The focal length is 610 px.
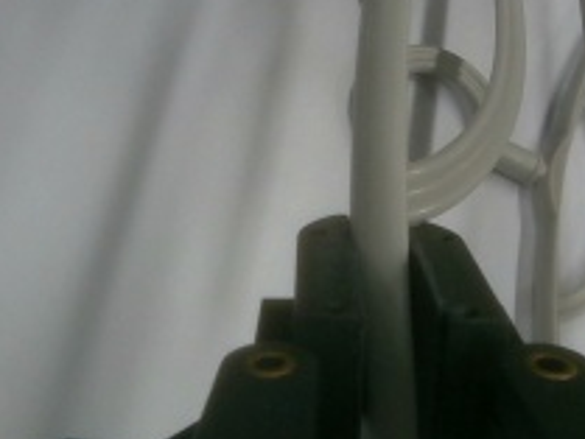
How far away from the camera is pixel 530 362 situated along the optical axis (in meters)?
0.070

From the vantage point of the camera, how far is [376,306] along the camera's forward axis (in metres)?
0.090

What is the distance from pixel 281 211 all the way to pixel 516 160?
0.107 meters

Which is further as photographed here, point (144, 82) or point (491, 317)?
point (144, 82)

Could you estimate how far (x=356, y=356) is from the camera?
0.077 m

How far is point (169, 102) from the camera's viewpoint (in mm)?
218

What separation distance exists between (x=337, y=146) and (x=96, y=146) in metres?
0.088

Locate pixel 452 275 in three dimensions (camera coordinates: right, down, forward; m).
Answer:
(0.022, 0.008, 0.085)

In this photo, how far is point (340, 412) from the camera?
0.251 feet

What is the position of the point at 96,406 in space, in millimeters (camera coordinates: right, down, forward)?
(-58, 56, 181)

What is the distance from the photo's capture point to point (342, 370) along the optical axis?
3.00 inches

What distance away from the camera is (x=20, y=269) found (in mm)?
186

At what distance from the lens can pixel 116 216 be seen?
20.0 cm

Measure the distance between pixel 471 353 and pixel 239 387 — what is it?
0.029 metres

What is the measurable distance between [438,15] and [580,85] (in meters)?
0.078

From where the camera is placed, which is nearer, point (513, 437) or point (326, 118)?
point (513, 437)

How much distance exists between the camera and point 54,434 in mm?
176

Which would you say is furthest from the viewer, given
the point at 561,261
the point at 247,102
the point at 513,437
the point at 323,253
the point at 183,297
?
the point at 561,261

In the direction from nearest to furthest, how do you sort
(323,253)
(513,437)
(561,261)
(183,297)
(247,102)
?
(513,437) < (323,253) < (183,297) < (247,102) < (561,261)

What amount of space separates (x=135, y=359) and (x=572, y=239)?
7.48 inches

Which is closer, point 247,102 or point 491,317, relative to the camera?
point 491,317

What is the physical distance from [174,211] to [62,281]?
42 mm

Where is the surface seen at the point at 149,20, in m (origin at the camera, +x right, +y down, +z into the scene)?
(-0.052, -0.072, 0.224)
